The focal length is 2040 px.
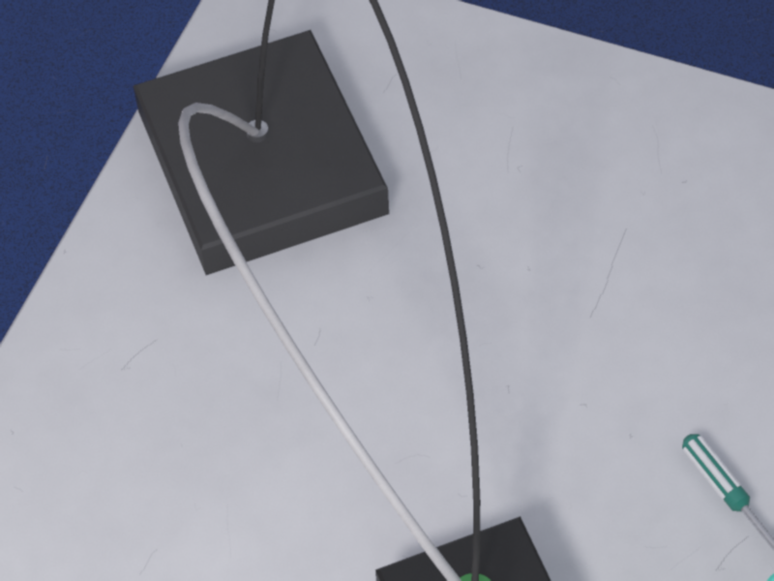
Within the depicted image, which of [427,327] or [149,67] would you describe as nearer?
[427,327]

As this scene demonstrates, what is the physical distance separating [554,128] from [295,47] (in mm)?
163

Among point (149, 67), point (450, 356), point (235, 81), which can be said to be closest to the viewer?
point (450, 356)

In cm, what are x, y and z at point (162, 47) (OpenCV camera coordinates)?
(-23.5, -25.4, 213.7)

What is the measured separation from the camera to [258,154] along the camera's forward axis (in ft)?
3.890

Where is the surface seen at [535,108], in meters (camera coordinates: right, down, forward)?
(0.090, -0.110, 1.236)

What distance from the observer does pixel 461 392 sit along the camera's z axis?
3.702ft

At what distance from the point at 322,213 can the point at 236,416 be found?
0.427 feet

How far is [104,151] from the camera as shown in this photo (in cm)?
206.4

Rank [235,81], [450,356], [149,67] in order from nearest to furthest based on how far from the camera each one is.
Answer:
[450,356]
[235,81]
[149,67]

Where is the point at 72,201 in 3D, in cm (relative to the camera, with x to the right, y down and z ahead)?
(-31.3, -8.8, 203.1)

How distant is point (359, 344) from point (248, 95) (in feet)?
0.564

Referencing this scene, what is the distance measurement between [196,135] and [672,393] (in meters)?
0.315

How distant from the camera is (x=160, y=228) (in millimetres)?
1195

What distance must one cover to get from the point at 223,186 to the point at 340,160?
69 millimetres

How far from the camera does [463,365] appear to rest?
0.973 meters

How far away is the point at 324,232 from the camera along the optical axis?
1.184 m

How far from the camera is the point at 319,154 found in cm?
118.4

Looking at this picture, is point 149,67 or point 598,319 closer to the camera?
point 598,319

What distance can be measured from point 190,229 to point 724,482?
33.5cm

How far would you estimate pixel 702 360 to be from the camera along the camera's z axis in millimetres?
1135

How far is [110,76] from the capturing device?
2.118 meters
